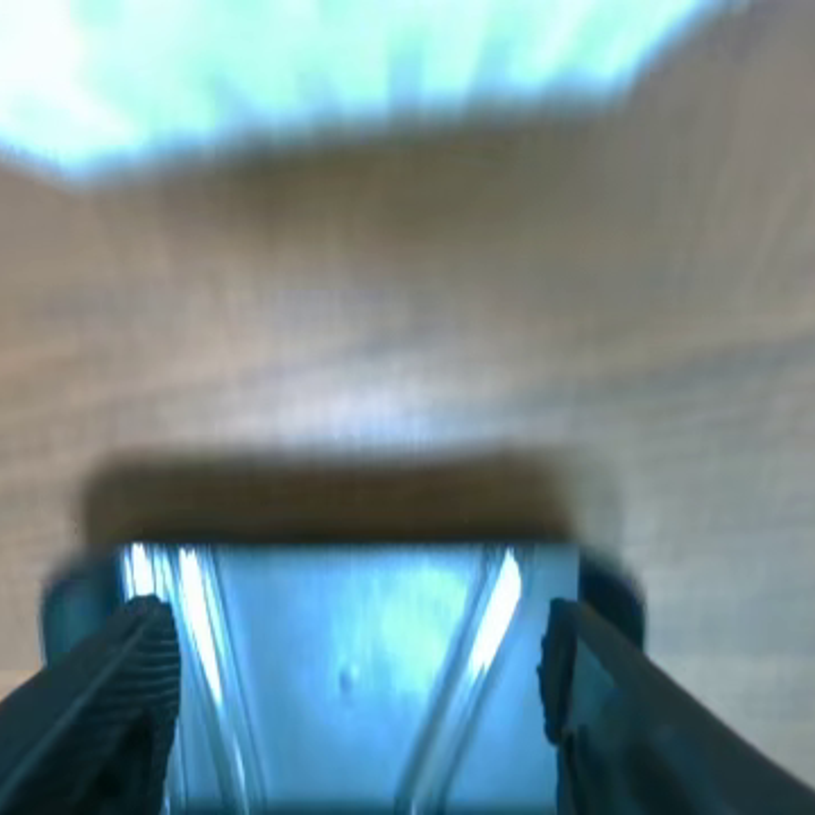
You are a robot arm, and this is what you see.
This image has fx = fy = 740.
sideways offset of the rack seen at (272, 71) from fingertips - 0.03 meters to the left.
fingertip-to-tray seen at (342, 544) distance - 0.16 meters.
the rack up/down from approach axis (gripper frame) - 0.06 meters up.
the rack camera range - 0.21 meters.
